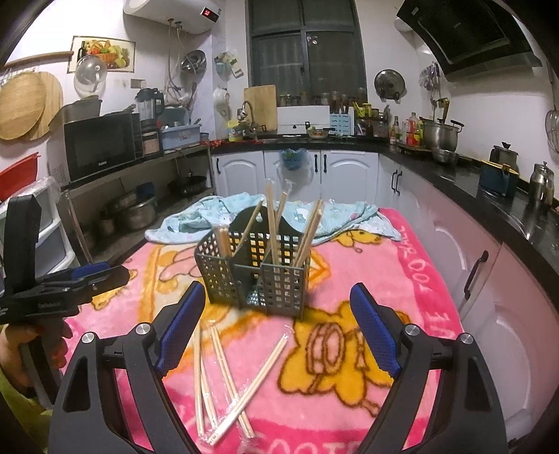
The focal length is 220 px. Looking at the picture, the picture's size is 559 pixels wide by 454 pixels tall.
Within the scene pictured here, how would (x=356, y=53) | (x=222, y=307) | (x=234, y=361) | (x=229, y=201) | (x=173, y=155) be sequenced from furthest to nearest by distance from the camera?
(x=356, y=53)
(x=173, y=155)
(x=229, y=201)
(x=222, y=307)
(x=234, y=361)

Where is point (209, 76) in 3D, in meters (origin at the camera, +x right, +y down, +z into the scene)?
(-0.623, -1.390, 1.513)

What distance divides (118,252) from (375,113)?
6.890ft

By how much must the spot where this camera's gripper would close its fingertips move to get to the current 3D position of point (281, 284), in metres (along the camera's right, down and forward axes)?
(0.004, 0.044, 0.176)

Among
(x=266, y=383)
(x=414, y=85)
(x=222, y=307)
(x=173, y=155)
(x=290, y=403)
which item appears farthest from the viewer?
(x=414, y=85)

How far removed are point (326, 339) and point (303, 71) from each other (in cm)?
224.8

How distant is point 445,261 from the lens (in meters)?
0.468

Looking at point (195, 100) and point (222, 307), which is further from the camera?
point (195, 100)

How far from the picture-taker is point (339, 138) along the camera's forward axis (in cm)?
159.2

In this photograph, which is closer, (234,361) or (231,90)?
(234,361)

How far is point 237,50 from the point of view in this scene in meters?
1.580

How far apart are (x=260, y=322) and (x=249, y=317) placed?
23mm

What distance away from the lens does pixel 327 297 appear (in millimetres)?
370

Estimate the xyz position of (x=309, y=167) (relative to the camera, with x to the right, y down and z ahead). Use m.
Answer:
(0.223, -0.436, 1.460)

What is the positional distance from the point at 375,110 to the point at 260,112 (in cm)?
105.6

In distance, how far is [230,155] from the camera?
1.551m

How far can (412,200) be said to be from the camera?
761 millimetres

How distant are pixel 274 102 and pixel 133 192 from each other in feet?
4.808

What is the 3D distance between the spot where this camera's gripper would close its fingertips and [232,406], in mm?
197

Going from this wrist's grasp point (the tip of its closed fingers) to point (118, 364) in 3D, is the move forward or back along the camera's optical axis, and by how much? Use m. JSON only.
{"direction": "back", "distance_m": 0.073}

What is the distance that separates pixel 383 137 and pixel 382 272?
1.602m

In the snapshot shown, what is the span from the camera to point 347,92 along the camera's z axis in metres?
1.640

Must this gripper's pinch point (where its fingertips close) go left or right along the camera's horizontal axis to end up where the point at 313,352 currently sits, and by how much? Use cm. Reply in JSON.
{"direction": "right", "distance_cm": 5.1}

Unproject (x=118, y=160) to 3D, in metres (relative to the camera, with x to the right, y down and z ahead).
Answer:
(-0.756, -0.330, 0.771)

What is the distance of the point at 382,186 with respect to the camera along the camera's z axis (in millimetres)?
1255

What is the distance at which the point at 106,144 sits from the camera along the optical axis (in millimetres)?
683

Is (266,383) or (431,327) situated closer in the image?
(266,383)
